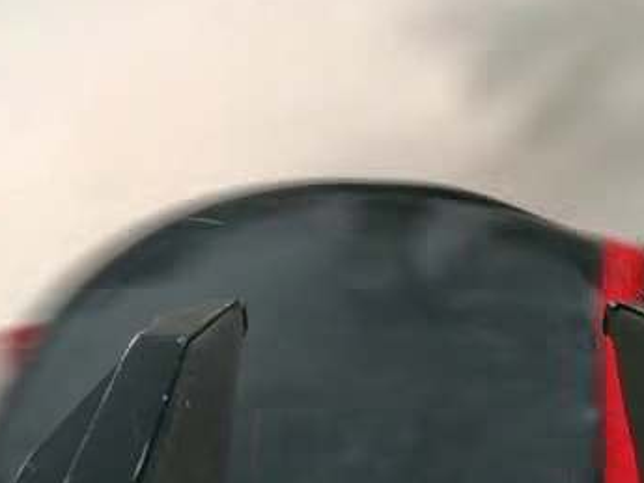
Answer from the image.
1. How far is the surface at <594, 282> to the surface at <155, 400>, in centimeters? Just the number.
16.9
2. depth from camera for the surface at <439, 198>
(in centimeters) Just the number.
25.9
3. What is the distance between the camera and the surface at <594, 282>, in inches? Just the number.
8.3
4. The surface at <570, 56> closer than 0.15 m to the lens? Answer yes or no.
no
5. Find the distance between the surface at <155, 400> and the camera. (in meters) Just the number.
0.070
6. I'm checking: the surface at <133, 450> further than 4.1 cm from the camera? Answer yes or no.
yes
